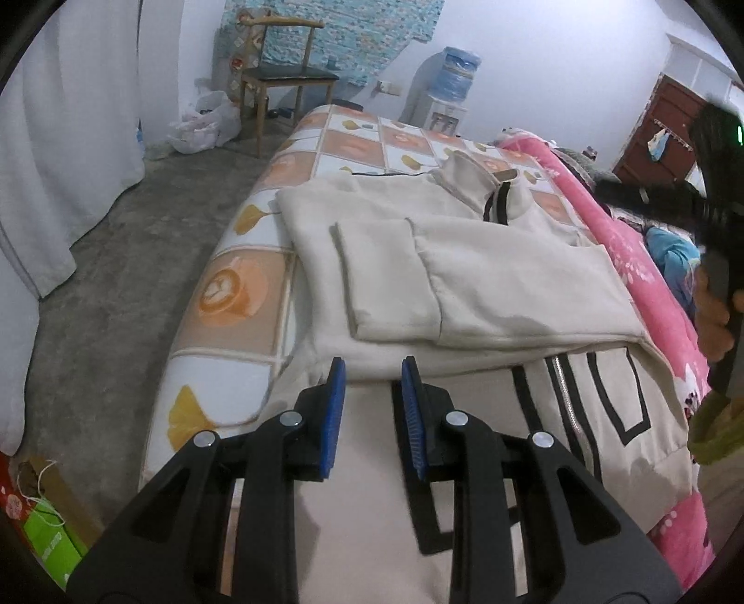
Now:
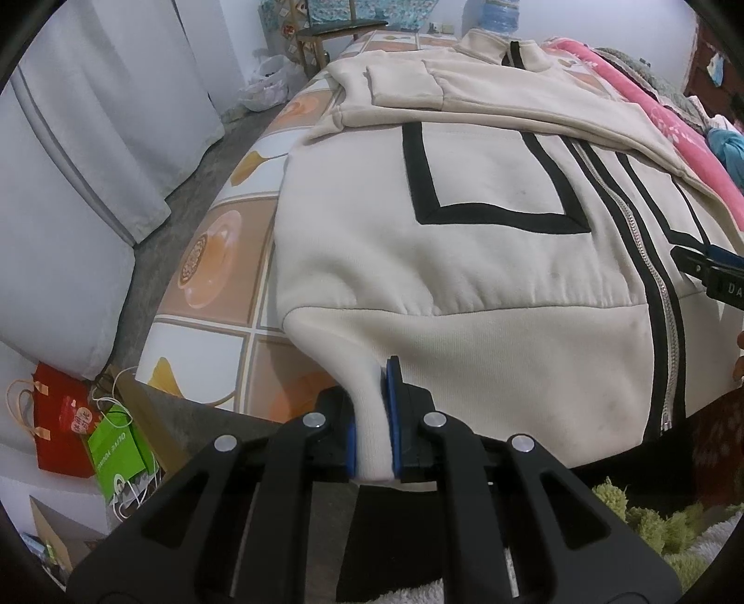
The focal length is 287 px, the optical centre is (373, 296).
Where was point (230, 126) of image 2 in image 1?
[153, 166]
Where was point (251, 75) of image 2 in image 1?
[187, 108]
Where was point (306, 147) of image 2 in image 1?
hidden
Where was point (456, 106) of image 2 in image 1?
[453, 339]
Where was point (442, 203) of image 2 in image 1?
[442, 523]
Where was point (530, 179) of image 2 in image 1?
hidden
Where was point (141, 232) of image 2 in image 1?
[46, 284]
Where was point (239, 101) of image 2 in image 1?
[167, 137]
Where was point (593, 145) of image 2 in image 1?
[570, 351]
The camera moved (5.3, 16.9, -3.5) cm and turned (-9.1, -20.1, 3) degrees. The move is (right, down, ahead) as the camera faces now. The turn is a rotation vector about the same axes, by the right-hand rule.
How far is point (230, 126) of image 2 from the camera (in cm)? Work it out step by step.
In image 1: (153, 166)
Lens distortion: too large to triangulate
Depth ≈ 124.1 cm
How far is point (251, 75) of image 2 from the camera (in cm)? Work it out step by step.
In image 1: (187, 108)
Lens distortion: too large to triangulate
Depth ≈ 124.5 cm
